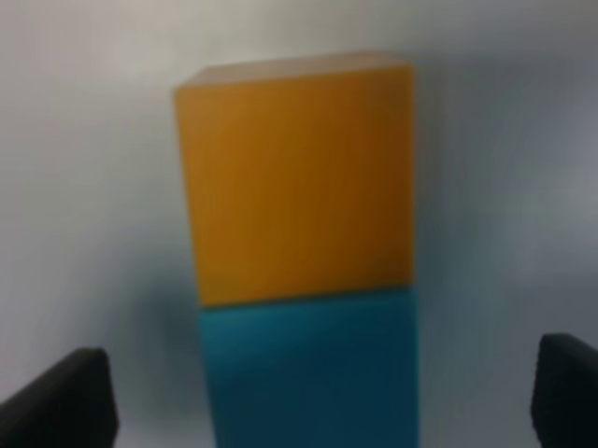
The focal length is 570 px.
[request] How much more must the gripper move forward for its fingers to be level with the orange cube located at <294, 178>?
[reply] 8 mm
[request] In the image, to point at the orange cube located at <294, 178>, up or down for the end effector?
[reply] up
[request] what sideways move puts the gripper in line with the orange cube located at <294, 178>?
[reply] left 3 mm
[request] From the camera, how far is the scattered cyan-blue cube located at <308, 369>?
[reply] 121 mm
